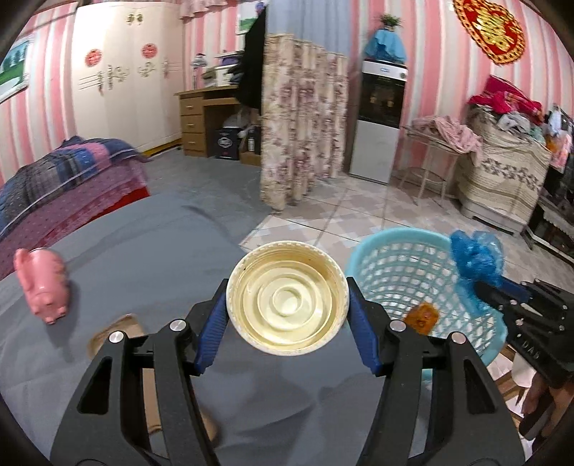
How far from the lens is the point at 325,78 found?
1098 mm

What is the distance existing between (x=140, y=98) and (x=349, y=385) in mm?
2959

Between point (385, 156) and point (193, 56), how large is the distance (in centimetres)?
264.8

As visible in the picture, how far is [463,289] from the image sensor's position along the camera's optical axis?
158mm

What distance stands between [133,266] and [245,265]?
22.4 cm

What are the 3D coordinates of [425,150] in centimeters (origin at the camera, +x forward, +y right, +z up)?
(163.2, 125.3, 70.4)

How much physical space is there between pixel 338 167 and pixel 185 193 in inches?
45.54

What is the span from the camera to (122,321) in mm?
169

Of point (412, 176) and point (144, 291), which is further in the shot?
point (412, 176)

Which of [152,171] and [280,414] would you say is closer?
[280,414]

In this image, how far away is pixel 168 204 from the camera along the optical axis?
355 mm

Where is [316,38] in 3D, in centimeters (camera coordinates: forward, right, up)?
(84.5, 15.6, 100.2)

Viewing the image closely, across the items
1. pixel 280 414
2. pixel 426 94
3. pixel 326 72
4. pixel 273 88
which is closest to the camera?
pixel 280 414

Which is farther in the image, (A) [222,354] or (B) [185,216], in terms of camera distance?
(B) [185,216]

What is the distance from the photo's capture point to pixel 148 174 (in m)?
1.837

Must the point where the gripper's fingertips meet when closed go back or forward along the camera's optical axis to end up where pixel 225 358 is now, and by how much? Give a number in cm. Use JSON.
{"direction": "forward", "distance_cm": 3.4}

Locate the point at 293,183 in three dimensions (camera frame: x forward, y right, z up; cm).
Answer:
(123.4, 3.9, 25.1)

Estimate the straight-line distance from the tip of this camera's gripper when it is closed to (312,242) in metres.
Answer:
0.961

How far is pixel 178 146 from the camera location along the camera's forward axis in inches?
100.58

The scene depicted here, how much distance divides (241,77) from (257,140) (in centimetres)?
60.0

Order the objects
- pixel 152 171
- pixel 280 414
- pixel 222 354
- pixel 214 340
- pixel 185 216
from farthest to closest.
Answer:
pixel 152 171 > pixel 185 216 > pixel 222 354 > pixel 280 414 > pixel 214 340

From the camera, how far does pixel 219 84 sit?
1932 mm

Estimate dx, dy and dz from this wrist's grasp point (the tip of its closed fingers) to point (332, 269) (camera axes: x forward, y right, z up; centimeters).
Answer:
(-2.1, 2.3, 1.4)

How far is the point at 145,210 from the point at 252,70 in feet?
4.732

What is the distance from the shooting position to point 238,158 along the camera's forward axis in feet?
6.655

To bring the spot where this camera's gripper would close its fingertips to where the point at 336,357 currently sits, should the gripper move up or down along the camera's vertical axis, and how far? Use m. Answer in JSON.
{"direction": "down", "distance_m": 0.082}

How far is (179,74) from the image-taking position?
2.165 m
